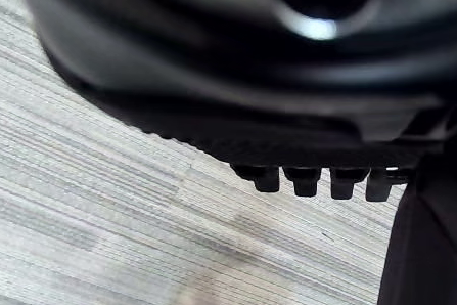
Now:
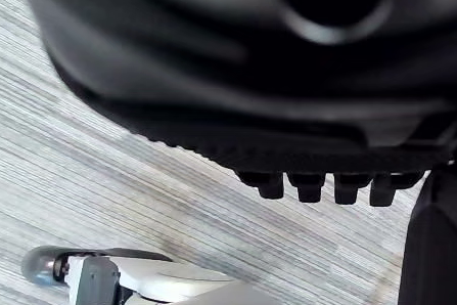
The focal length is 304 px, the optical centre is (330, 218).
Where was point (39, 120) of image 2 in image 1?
[170, 211]
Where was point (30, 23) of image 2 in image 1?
hidden
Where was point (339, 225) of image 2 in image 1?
hidden
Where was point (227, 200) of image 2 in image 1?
[326, 264]
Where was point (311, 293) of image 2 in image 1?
out of view
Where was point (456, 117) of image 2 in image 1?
on the gripper
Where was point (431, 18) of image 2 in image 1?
on the gripper
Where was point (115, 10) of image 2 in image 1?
on the gripper
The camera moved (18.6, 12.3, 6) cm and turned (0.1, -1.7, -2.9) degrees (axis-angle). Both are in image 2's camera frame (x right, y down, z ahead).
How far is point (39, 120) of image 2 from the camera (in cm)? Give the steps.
Same point in image 1: (170, 211)
Lens distortion: small
Corrected for the turn = (170, 211) rotated by (-0.1, 1.7, 2.9) degrees = (182, 204)
Disparity in x = 182 - 39 = 143 px
Pixels from centre = 182 - 330 = -148 px
Depth = (focal length × move right - pixels from centre × move ahead) / disparity = (304 × 18.6 - (-148) × 6) / 143 = (5654.4 - (-888)) / 143 = 6542.4 / 143 = 45.8 cm
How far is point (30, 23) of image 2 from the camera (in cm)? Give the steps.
Same point in image 1: hidden, so can't triangulate
Depth by eye ≈ 45.5 cm
